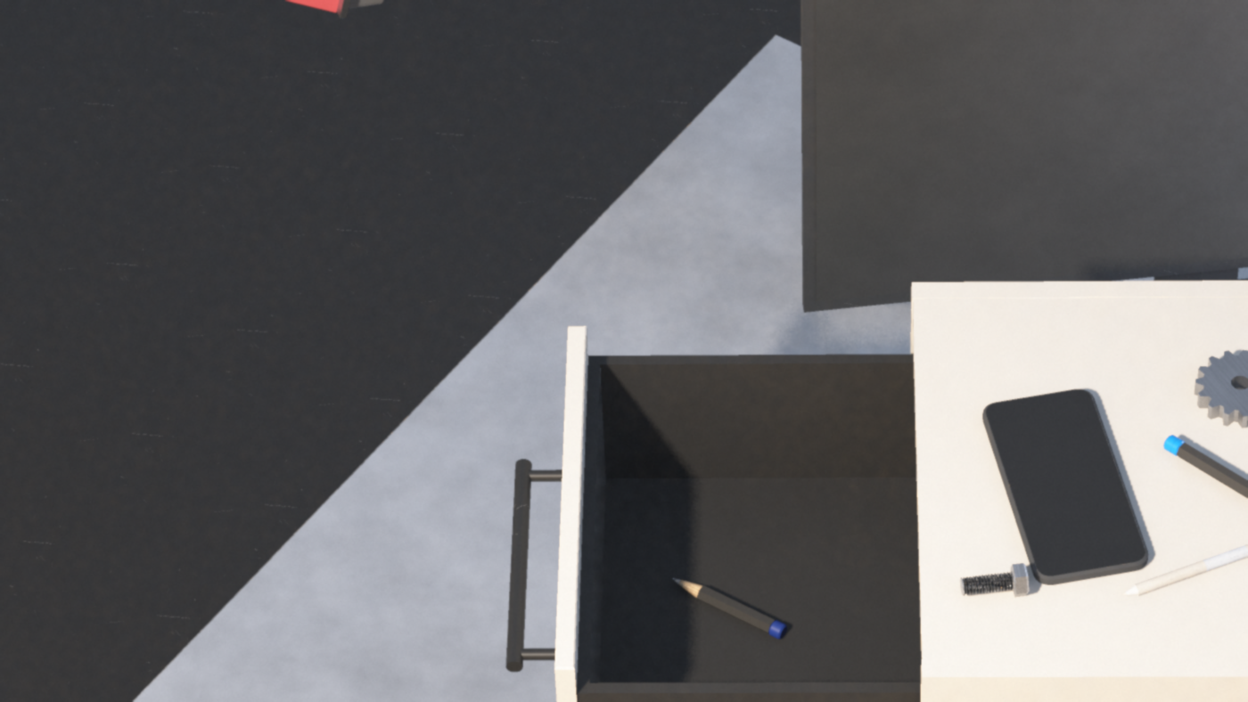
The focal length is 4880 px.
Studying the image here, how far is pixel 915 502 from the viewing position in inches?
127.44

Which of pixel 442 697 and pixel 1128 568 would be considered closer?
pixel 1128 568

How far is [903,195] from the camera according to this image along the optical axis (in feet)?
11.037

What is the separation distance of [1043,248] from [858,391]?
286 millimetres

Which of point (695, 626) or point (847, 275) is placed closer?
point (695, 626)

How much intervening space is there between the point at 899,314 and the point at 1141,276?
0.219 metres

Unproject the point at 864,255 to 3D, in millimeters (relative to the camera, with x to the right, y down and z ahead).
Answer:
(167, -67, 3404)

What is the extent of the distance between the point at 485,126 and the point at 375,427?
15.36 inches

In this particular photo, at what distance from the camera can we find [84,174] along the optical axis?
460.2 centimetres

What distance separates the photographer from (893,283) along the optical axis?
342.9 centimetres

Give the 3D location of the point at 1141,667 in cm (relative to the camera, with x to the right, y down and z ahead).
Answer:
(31.1, 19.1, 293.7)

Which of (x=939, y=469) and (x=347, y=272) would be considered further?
(x=347, y=272)

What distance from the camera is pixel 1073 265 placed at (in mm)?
3436

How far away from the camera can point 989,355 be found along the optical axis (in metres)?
3.113

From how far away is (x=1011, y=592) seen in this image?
2.980 metres

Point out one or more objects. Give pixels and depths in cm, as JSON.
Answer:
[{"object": "phone", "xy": [1064, 486], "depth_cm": 302.6}, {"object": "bolt", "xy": [997, 582], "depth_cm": 296.9}]

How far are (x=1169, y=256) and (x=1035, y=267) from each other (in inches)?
3.75

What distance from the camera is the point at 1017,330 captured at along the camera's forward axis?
123.10 inches
